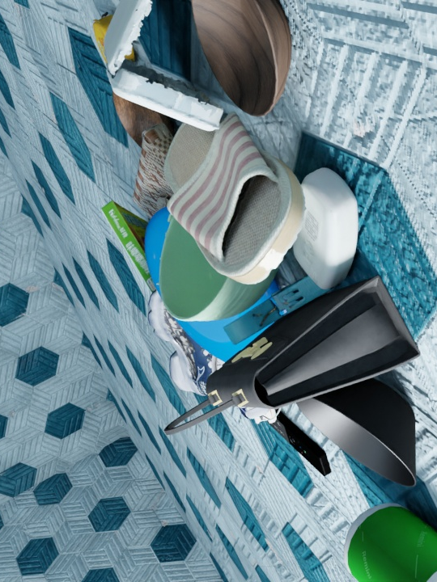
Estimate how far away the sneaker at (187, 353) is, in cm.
103.0
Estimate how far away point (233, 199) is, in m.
0.62
